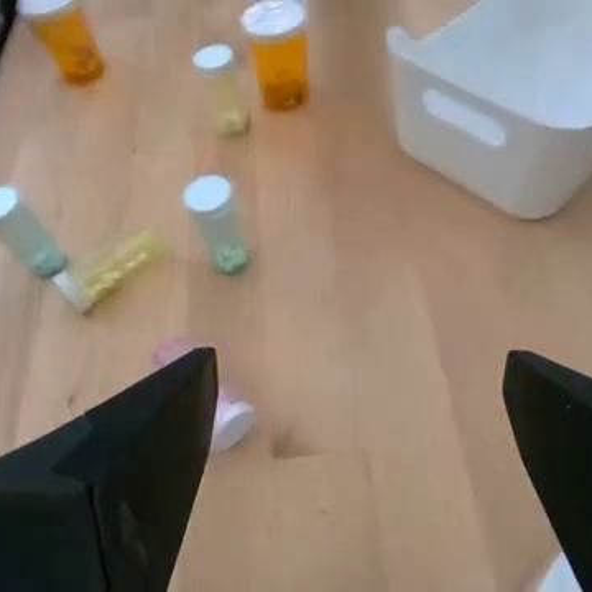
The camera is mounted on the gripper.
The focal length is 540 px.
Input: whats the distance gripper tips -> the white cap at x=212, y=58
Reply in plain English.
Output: The white cap at x=212, y=58 sits 319 mm from the gripper's fingertips.
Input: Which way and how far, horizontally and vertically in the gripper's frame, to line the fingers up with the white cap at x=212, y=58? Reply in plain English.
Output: The in-plane displacement from the gripper axis to the white cap at x=212, y=58 amounts to 77 mm left and 81 mm up.
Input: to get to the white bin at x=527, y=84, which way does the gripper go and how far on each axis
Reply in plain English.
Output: The end effector reaches the white bin at x=527, y=84 with its fingertips after moving 150 mm right, 65 mm up and 328 mm forward.
